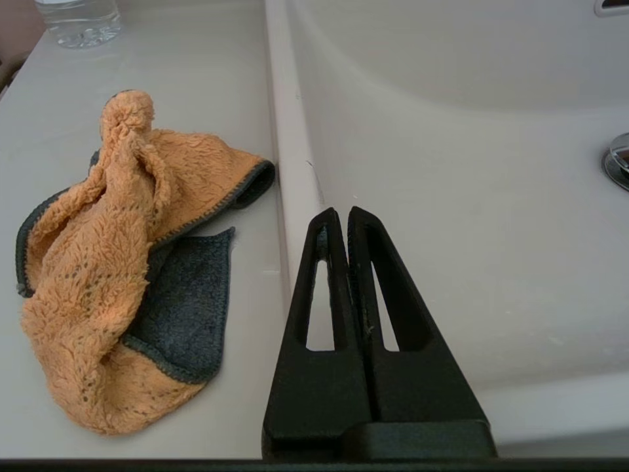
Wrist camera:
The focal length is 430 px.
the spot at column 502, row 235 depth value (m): 0.290
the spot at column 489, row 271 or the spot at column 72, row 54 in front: spot at column 489, row 271
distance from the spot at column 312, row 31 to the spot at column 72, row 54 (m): 0.233
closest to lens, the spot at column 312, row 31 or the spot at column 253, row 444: spot at column 253, row 444
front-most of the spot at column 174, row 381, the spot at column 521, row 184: spot at column 174, row 381
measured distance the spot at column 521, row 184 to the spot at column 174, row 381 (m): 0.277
